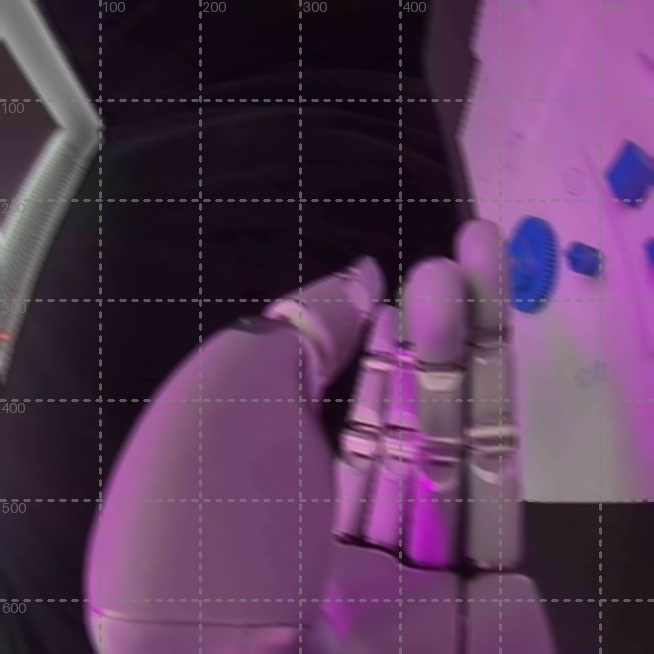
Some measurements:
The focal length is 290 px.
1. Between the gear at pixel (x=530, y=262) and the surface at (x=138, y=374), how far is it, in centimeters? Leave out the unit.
81.4
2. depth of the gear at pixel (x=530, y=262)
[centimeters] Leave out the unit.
17.7
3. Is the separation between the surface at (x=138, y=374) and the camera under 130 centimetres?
yep
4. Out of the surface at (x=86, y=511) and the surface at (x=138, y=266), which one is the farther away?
surface at (x=138, y=266)
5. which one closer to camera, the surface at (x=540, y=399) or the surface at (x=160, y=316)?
surface at (x=540, y=399)
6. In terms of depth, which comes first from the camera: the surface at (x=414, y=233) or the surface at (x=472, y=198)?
surface at (x=472, y=198)
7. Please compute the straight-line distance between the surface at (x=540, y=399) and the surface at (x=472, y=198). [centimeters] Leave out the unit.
22.6
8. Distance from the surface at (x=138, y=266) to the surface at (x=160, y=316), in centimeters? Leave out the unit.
22.0
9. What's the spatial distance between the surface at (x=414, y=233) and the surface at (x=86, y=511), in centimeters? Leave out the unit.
107.9
